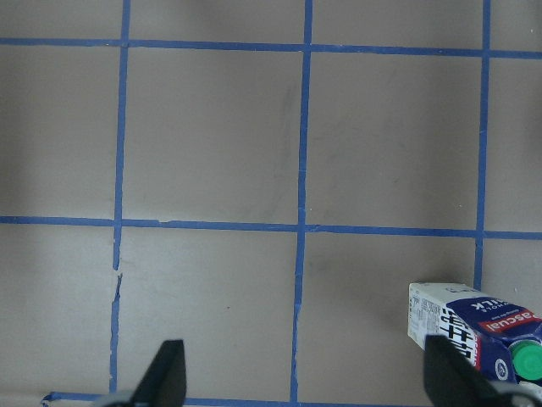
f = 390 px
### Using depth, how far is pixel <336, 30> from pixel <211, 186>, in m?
Approximately 0.263 m.

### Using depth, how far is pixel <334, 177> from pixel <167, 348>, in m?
Approximately 0.412 m.

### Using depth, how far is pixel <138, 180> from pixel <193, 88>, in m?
Approximately 0.142 m.

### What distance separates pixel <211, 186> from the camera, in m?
Approximately 0.523 m.

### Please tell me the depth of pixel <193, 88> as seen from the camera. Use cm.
Approximately 52.1 cm.

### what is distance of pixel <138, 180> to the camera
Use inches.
Approximately 20.6 in.

